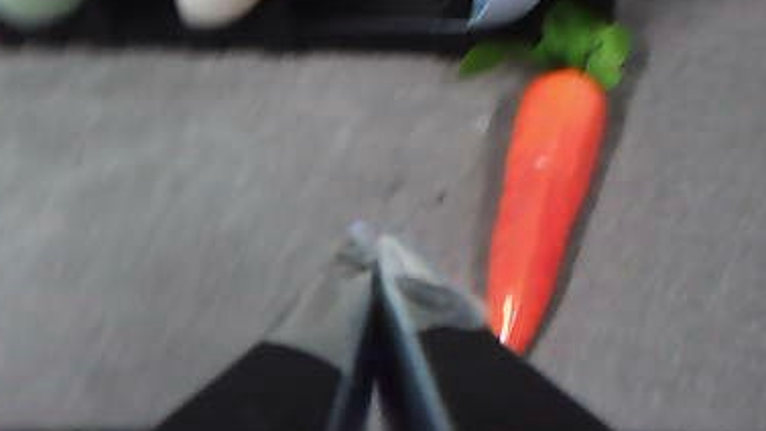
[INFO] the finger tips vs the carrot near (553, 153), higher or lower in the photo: Lower.
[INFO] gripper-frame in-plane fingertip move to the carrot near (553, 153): Right: 8 cm, down: 10 cm.
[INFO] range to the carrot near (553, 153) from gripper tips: 27 cm.
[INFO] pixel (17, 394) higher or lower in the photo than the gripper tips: Lower.
